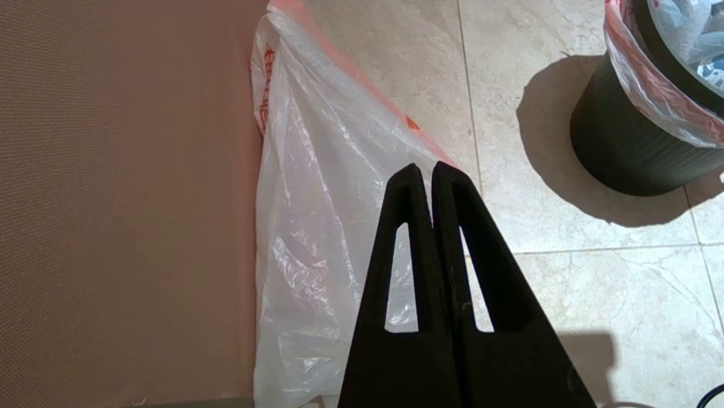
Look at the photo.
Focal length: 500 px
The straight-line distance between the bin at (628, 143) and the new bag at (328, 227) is 39 centimeters.
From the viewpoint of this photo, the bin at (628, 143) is 62 centimeters away.
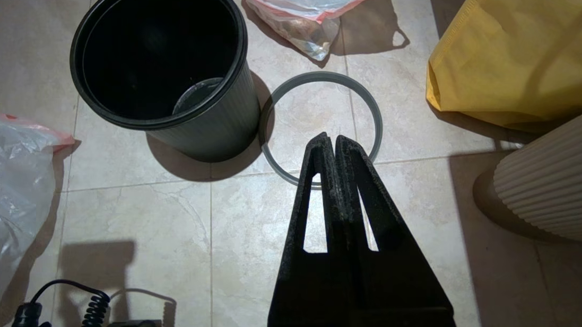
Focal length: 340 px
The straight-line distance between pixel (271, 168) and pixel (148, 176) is 26 centimeters.
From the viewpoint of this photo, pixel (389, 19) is 76 centimeters away.
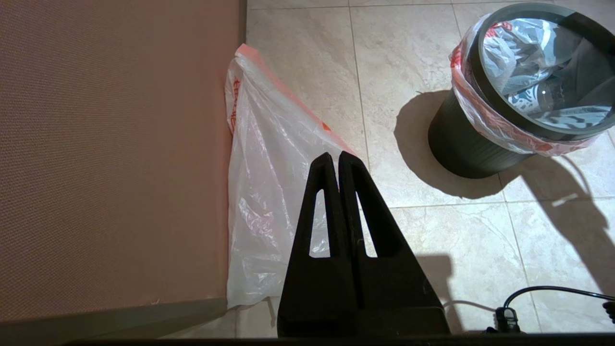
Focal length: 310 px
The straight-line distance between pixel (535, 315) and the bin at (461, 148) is 37 centimeters.
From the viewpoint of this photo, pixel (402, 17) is 91 centimeters away.
